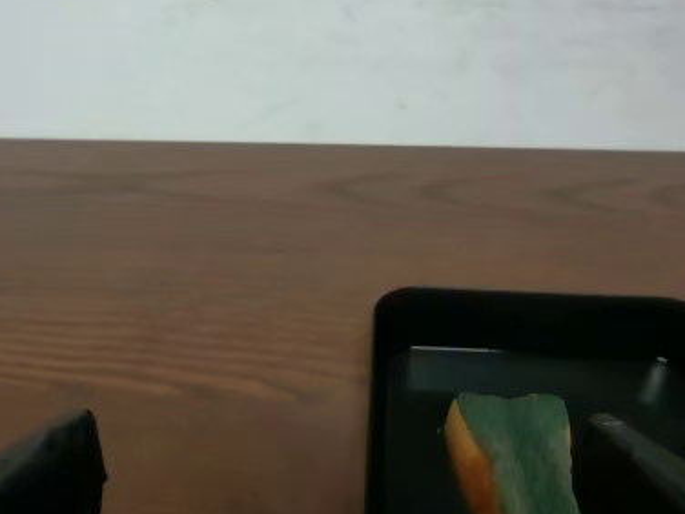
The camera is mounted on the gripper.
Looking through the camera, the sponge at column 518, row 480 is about 251 millimeters away.
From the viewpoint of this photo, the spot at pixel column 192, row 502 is 273 millimeters away.
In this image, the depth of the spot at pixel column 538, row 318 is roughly 335 millimeters.
